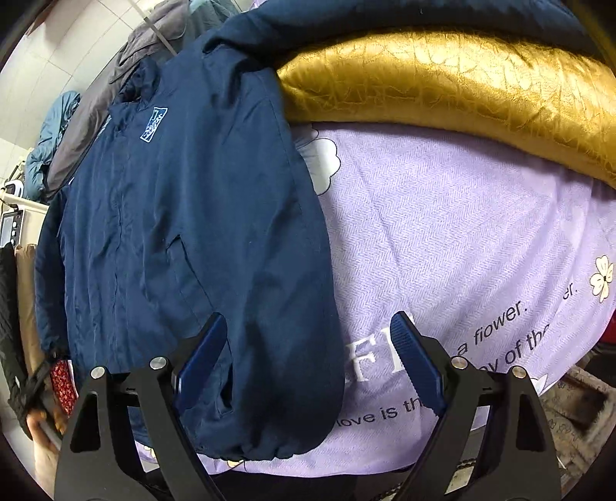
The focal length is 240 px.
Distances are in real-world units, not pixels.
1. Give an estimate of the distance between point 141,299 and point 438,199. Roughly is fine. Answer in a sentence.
The straight-line distance between point 141,299 and point 438,199 is 32 centimetres.
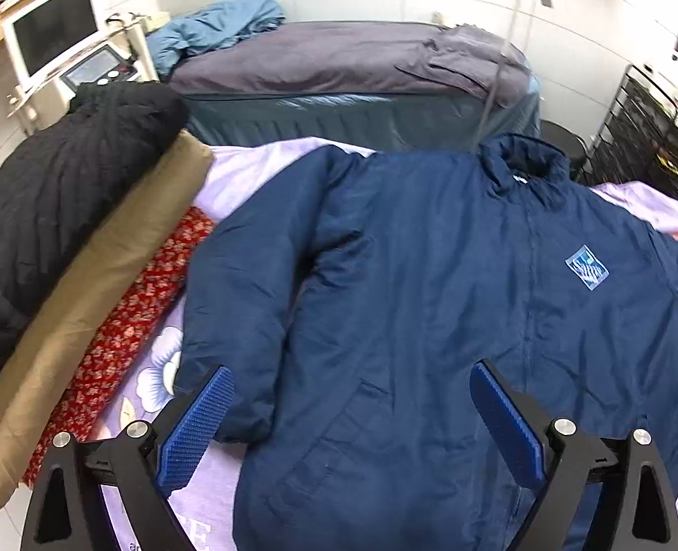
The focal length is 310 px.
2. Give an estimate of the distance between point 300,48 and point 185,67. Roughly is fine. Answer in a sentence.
The straight-line distance between point 300,48 and point 185,67 is 59 centimetres.
